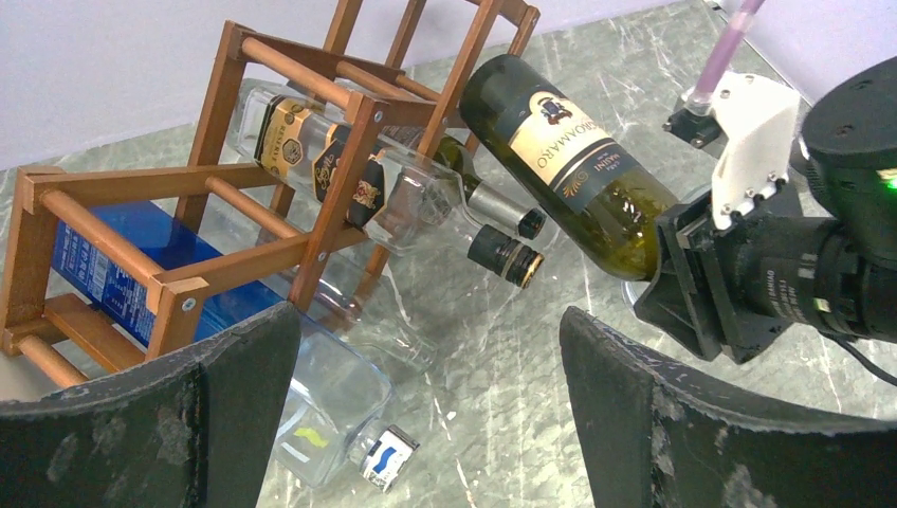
Prompt: For an observer opposite the camera and looking at it, does the dark bottle located at 596,191 appear to the right of the white cap located at 394,449?
Response: no

Prompt: If you reflected this image in a mirror held along its side edge, would the reflection show the white cap located at 394,449 to the right or left of the dark bottle located at 596,191?
Response: right

Prompt: Turn the image a quarter turn anticlockwise: which of the dark bottle located at 596,191 or the white cap located at 394,449 is then nearer the right-hand edge?
Response: the white cap

